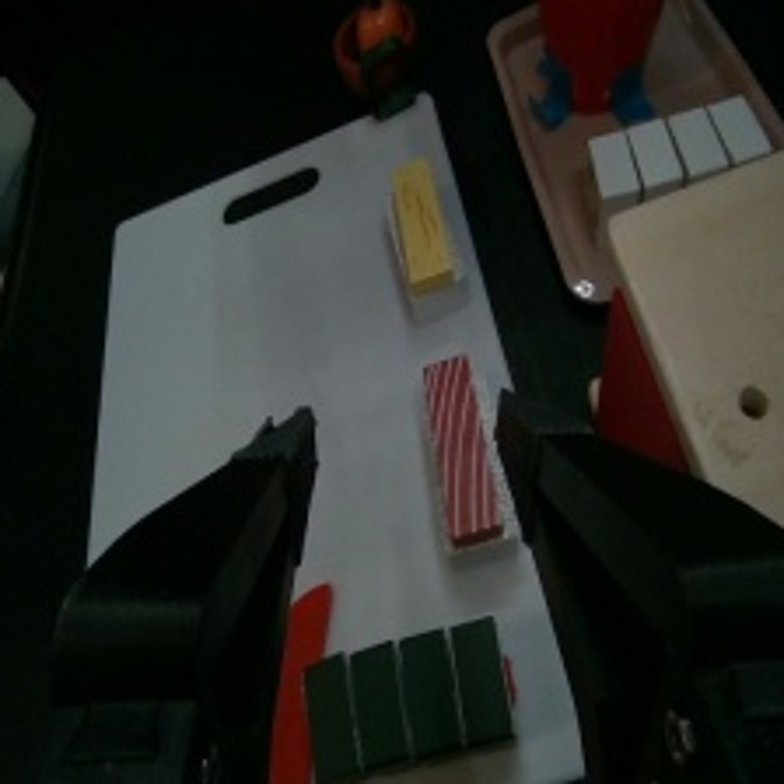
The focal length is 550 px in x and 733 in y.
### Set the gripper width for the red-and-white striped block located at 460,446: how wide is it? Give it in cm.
Best guess: 2.4 cm.

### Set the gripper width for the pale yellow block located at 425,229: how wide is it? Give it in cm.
Best guess: 2.8 cm.

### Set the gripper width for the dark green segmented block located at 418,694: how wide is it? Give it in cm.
Best guess: 2.0 cm.

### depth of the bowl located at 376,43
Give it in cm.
41.1 cm or so.

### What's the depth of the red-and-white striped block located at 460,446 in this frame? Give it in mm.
The camera is 279 mm from the red-and-white striped block located at 460,446.

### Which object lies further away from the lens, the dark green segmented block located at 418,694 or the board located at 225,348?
The board is further away.

